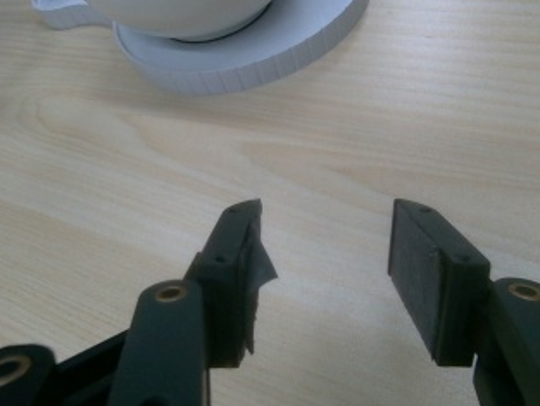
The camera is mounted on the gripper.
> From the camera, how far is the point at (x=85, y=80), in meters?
The camera is 0.250 m from the point at (x=85, y=80).
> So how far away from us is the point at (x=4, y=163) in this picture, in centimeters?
Its depth is about 22.9 cm.
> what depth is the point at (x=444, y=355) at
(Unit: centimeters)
7.4 cm from the camera.
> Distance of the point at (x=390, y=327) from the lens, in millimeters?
130 mm from the camera.
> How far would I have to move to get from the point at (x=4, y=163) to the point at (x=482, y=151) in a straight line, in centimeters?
I'd say 25.7 cm.
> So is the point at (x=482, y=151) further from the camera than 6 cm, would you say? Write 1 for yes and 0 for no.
1
